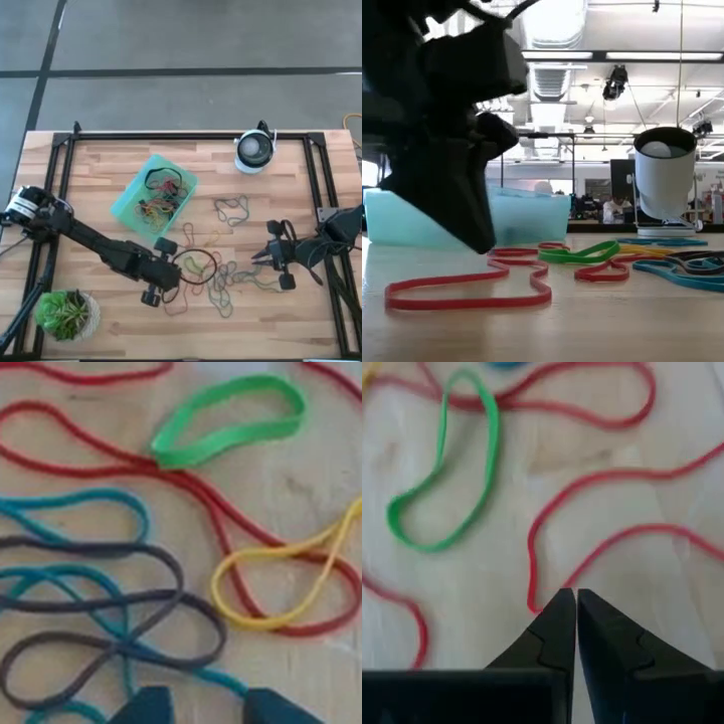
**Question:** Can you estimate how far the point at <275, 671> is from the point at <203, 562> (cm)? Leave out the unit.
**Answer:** 4.4

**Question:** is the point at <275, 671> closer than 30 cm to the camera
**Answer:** yep

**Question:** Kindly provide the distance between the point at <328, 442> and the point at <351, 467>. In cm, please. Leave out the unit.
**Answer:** 1.4

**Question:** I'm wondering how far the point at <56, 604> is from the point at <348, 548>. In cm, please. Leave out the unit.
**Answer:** 9.6

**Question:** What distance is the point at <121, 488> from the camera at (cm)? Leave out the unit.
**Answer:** 26.2

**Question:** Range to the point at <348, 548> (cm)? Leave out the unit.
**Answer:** 24.8

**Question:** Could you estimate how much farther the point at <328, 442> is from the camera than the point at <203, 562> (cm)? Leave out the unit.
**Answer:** 4.0

